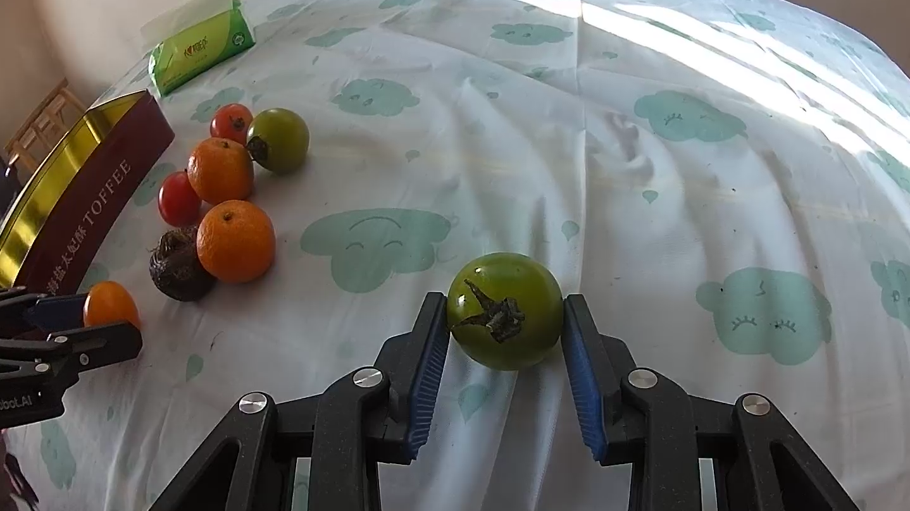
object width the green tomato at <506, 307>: 3 centimeters
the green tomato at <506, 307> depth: 10 centimeters
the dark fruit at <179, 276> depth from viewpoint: 13 centimeters
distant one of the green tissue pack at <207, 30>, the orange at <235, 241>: the green tissue pack
